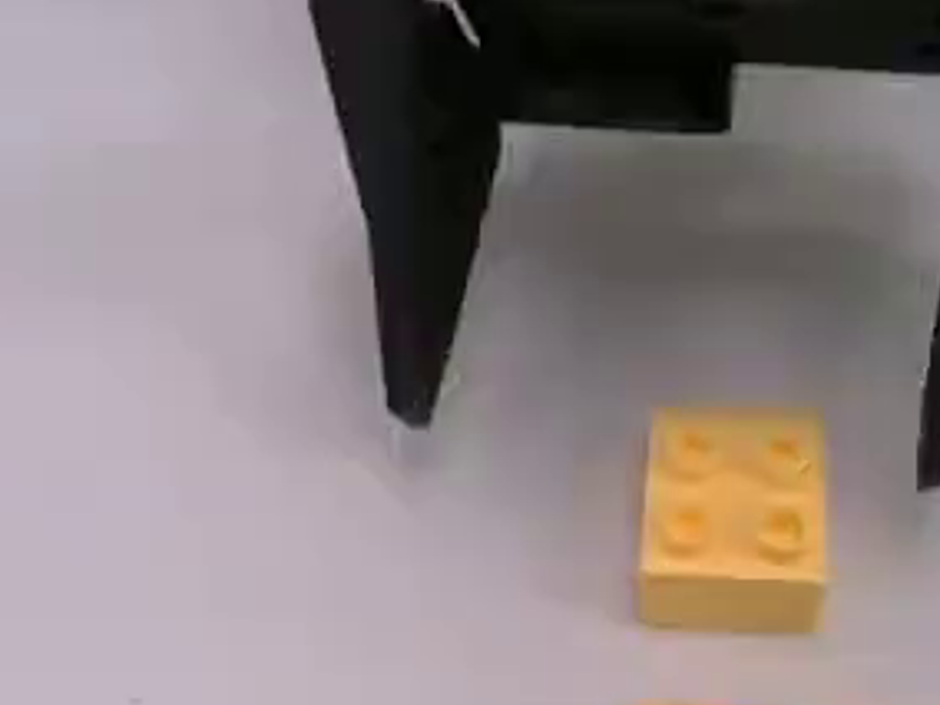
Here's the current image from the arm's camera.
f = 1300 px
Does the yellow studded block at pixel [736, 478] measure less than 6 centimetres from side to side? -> yes
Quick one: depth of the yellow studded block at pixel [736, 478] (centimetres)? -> 23.1
